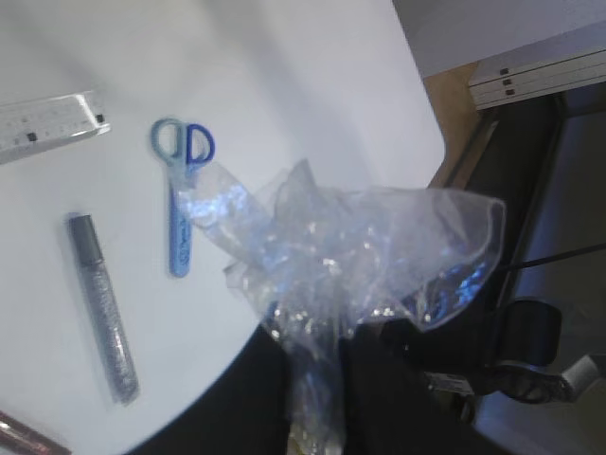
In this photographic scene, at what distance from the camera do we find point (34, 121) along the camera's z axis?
292mm

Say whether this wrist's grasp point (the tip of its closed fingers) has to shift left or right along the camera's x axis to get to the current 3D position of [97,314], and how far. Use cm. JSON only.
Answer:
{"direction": "left", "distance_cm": 13.8}

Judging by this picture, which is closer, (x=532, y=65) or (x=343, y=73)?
(x=343, y=73)

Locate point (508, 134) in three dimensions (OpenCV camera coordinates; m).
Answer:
(1.120, -0.425, 2.562)

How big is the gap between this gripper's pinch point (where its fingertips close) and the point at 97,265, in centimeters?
22.9

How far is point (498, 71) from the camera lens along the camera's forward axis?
7.303ft

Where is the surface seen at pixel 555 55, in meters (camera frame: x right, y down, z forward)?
(1.091, -0.678, 2.039)

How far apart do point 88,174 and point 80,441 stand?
171mm

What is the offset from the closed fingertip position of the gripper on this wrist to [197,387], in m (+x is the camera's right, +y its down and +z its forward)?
(-0.085, 0.105, 0.245)

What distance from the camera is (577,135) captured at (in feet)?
9.148

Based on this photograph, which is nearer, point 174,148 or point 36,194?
point 36,194

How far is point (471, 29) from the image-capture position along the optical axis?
104.6 cm

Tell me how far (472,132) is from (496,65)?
1.104ft

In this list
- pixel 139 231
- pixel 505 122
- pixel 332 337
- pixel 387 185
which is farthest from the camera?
pixel 505 122

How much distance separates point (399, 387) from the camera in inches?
3.14

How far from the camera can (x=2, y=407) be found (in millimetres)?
267

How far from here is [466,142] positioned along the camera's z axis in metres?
2.338

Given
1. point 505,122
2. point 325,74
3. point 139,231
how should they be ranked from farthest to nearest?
point 505,122 > point 325,74 > point 139,231

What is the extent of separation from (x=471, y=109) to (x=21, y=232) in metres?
2.432

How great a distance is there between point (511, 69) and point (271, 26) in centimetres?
203.8

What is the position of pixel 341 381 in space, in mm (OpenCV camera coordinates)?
(8, 35, 96)

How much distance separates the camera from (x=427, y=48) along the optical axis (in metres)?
1.129

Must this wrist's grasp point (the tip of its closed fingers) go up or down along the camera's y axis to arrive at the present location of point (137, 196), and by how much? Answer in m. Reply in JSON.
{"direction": "up", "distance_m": 0.043}

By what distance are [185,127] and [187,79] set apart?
44 millimetres

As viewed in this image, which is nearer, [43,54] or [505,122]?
[43,54]

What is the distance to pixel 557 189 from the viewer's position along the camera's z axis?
2.616 m

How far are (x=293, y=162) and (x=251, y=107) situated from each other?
7.0 centimetres
